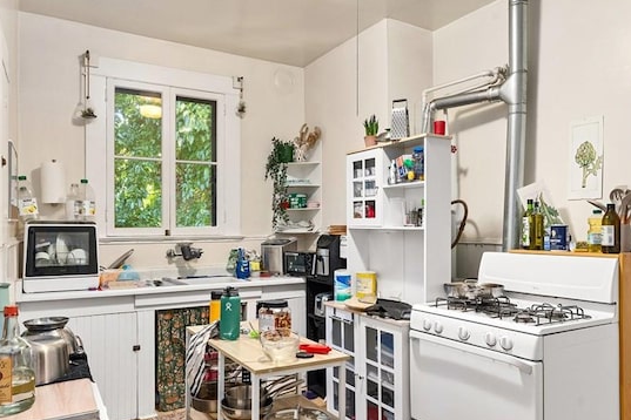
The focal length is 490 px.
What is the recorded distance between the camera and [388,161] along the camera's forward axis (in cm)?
312

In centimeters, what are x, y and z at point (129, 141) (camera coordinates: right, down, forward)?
(-152, -56, 408)

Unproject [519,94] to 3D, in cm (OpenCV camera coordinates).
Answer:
(120, -68, 288)

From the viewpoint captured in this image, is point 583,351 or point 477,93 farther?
point 477,93

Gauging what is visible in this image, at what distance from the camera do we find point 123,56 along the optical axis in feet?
13.2

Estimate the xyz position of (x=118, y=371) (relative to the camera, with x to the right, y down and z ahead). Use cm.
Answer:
(-133, 109, 333)

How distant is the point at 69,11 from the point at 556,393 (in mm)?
3921

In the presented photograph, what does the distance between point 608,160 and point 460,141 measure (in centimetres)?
110

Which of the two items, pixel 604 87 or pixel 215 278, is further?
pixel 215 278

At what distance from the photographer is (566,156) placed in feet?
9.19

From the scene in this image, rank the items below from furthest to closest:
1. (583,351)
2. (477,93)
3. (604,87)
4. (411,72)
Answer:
1. (411,72)
2. (477,93)
3. (604,87)
4. (583,351)

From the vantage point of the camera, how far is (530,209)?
8.76 ft

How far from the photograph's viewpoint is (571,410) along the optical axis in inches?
80.3

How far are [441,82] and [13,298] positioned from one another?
321cm

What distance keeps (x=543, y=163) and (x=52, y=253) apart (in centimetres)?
318

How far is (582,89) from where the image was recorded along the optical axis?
2.73 m

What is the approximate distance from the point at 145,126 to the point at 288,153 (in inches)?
49.0

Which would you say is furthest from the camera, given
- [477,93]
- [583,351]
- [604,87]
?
[477,93]

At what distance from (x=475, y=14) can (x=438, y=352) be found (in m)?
2.38

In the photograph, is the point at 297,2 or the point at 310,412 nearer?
the point at 310,412

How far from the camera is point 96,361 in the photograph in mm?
3256

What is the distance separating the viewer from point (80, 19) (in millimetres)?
3798

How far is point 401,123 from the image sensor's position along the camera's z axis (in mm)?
3003
